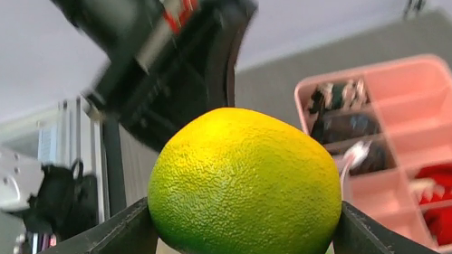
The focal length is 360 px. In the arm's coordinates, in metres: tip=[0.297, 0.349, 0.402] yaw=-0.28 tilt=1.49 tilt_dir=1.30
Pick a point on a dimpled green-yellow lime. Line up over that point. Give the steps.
Dimpled green-yellow lime: at (245, 196)
Where the gripper would land: (246, 208)
Error right in the image ~ 0.006 m
Error up in the image ~ -0.016 m, after correcting for the viewing angle (in raw pixels, the point is above the landing spot)
Image right, in the arm's axes = (cos(yaw), sin(yaw)) = (cos(-0.28), sin(-0.28)) = (0.961, -0.276)
Image up, in the arm's axes = (-sin(yaw), cos(yaw)) = (0.276, 0.961)
Move = error right * image right + error up * image up = 0.006 * (0.961, -0.276) + (-0.016) * (0.276, 0.961) = (0.001, -0.017) m
New position = tip + move = (0.297, 0.349) + (0.001, -0.017) = (0.298, 0.332) m
Distance to move = sqrt(0.001**2 + (-0.017)**2) = 0.017 m
Lined up before the move (within 0.02 m)? 0.017 < 0.02, so yes
